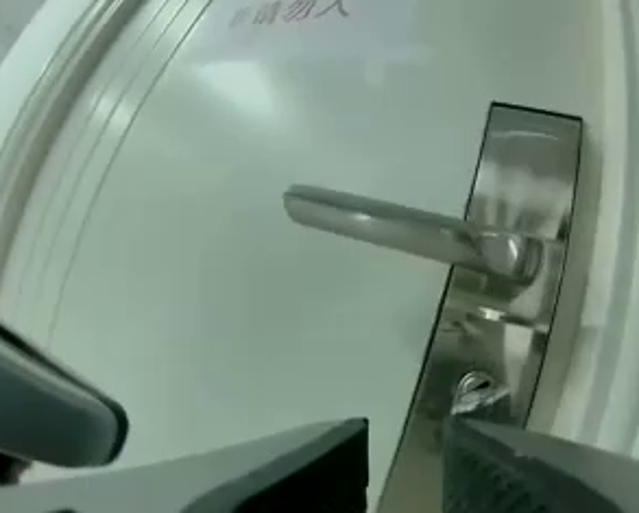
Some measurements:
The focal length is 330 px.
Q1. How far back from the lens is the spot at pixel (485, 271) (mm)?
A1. 139

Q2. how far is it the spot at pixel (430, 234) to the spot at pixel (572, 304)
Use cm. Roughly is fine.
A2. 10

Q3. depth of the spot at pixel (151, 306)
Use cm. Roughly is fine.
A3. 31

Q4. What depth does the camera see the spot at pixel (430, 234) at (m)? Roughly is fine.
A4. 0.14

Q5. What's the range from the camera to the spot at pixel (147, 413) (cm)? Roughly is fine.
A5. 28

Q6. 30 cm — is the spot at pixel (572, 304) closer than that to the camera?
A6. yes

